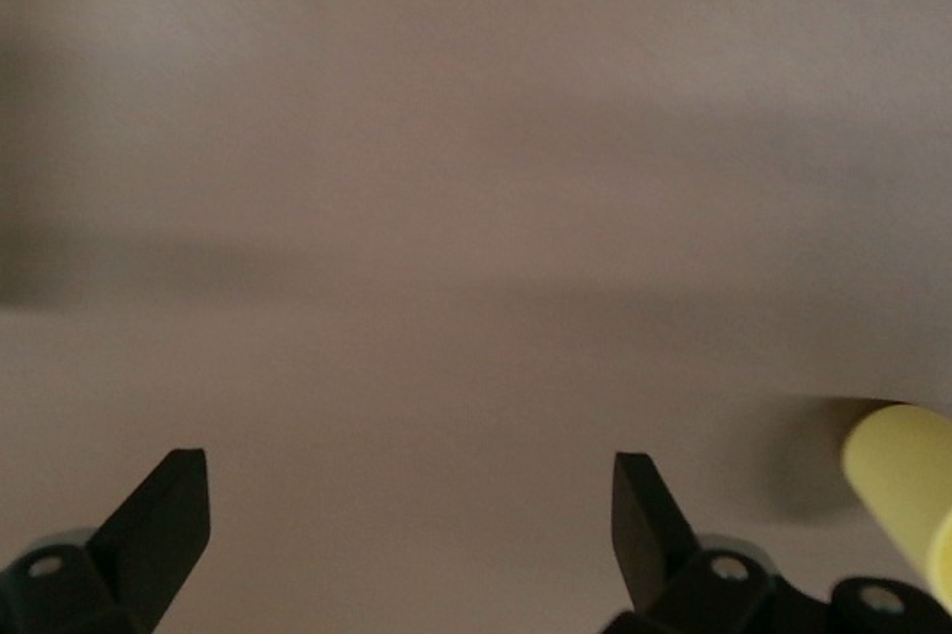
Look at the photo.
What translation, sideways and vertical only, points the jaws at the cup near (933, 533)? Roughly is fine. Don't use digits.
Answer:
right: two hundred fifteen millimetres; down: seventy-seven millimetres
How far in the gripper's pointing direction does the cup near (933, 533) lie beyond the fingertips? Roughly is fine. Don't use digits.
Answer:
one hundred twenty-one millimetres
